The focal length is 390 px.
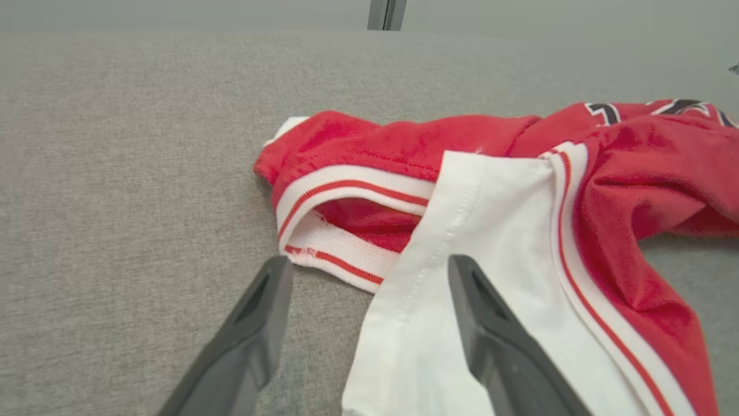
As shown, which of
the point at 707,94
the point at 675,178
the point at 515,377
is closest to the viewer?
the point at 515,377

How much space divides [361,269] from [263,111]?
131mm

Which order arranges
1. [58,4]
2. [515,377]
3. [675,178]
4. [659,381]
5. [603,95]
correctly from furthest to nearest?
[58,4] → [603,95] → [675,178] → [659,381] → [515,377]

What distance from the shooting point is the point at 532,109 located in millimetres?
298

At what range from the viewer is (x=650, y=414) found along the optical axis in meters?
0.128

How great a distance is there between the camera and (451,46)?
38.4 cm

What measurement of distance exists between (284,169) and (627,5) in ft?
3.073

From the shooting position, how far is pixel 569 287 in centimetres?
15.9

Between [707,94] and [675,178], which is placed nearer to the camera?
[675,178]

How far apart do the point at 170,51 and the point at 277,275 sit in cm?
27.1

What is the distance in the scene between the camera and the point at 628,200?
0.155 metres

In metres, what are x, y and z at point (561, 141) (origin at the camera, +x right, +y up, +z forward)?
(0.090, 0.031, 0.185)

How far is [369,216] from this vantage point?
0.171 metres

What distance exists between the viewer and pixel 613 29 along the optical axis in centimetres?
83.4

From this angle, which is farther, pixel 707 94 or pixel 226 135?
pixel 707 94

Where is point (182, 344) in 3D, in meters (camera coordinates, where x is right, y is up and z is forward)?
(-0.067, -0.048, 0.136)

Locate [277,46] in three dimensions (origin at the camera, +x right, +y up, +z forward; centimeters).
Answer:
(-7.4, 13.0, 33.0)

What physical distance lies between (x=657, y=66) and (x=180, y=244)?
1.735 feet

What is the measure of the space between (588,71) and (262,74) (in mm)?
309

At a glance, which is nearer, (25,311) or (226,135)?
(25,311)

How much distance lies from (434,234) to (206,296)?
91 millimetres

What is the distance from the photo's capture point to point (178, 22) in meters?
0.595

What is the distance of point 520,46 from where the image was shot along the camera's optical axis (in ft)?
1.354
